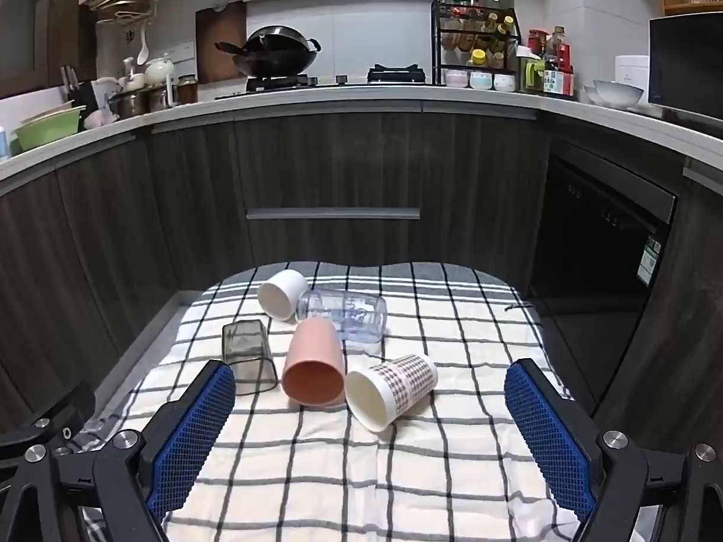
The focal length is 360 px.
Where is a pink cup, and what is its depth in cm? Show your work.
Pixel: (313, 375)
Endpoints: (286, 359), (343, 363)
Size in the image = sqrt((343 - 286)^2 + (363 - 359)^2) = 57 px
Real size ≈ 6.6 cm
Distance = focal length * real size / size in the image = 360 * 6.6 / 57 = 41.7 cm
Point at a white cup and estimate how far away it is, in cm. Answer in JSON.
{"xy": [382, 392], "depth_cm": 35.2}
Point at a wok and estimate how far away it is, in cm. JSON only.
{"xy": [274, 51], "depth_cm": 108.6}
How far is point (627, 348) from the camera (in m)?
0.581
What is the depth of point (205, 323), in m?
0.556
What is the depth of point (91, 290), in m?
0.873
